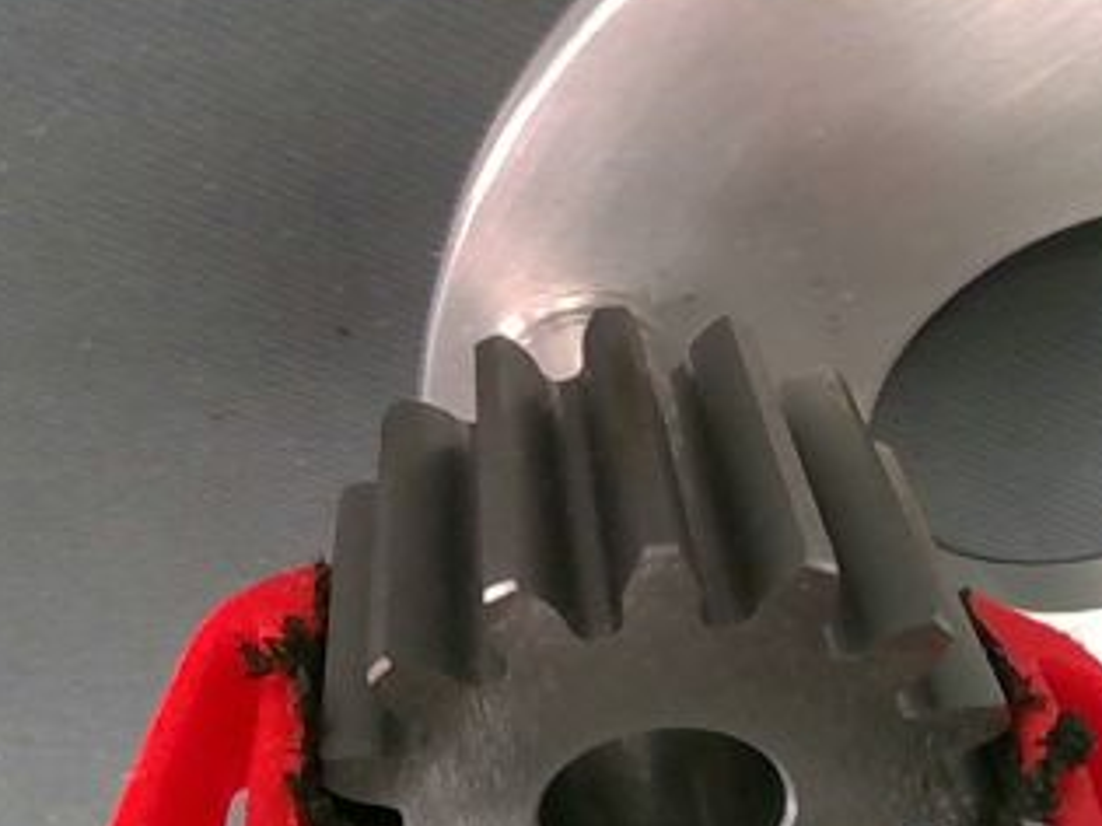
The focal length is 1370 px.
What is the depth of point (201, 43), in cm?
11.5
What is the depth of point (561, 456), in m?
0.085
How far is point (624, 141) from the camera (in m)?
0.115
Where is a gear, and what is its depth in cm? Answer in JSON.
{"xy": [666, 694], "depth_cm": 7.6}
